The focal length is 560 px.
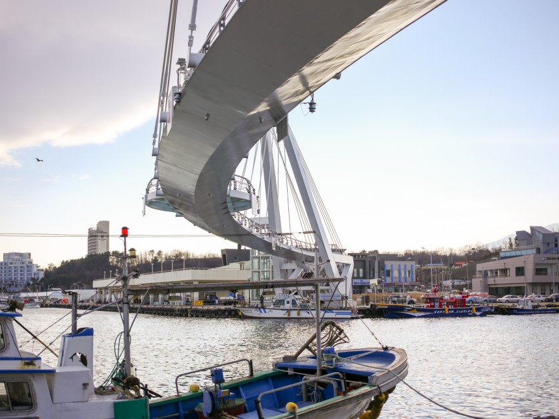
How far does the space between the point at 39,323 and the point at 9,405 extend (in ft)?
214

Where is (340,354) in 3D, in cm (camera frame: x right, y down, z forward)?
(189, 449, 1746)

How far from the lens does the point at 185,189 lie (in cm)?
3516

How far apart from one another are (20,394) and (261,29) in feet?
34.7

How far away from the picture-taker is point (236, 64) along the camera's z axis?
17.5 m

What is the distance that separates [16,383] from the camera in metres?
10.4

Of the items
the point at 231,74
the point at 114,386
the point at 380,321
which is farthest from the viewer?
the point at 380,321

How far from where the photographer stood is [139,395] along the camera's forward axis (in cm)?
1262

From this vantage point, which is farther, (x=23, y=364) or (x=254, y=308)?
(x=254, y=308)

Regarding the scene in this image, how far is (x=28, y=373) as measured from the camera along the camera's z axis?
34.2ft

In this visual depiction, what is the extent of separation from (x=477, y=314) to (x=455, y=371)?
49275 millimetres

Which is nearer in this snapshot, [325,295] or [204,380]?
[204,380]

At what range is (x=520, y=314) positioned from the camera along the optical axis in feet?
250

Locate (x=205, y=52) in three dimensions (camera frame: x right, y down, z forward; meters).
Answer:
(-2.38, -5.03, 18.01)

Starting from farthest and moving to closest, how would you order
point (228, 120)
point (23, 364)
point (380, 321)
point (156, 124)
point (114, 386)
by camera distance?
point (380, 321), point (156, 124), point (228, 120), point (114, 386), point (23, 364)

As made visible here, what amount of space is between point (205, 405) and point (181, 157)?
1772 cm

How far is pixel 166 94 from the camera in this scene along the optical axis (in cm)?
2631

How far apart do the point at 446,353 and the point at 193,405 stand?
2490cm

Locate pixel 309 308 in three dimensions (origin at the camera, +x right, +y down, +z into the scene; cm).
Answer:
(89, 294, 1686)

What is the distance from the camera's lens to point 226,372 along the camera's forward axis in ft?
84.1

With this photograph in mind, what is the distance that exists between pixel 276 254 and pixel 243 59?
48284mm

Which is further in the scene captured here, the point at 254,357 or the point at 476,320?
the point at 476,320

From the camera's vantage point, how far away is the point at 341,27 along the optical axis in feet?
47.6
